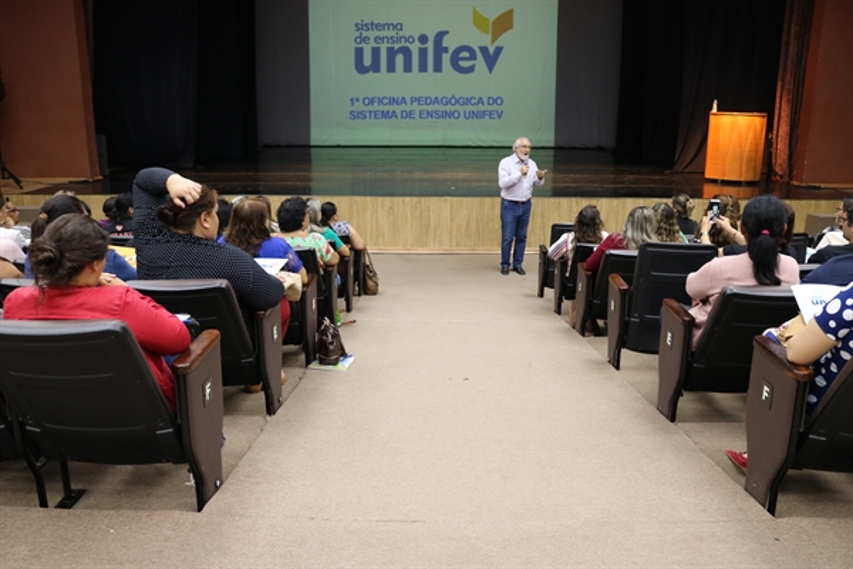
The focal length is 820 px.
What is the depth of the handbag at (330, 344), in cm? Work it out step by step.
Edges: (322, 320), (338, 363)
True span ≈ 23.0 cm
Span in the image = √((338 − 322)² + (363 − 320)²) = 46 px
Distance = focal length × true span / span in the image = 820 × 23.0 / 46 = 410.0 cm
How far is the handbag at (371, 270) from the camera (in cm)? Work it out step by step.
Edges: (368, 250), (371, 294)
True span ≈ 32.0 cm
Span in the image = √((371 − 368)² + (294 − 250)²) = 44 px
Distance = focal length × true span / span in the image = 820 × 32.0 / 44 = 596.4 cm
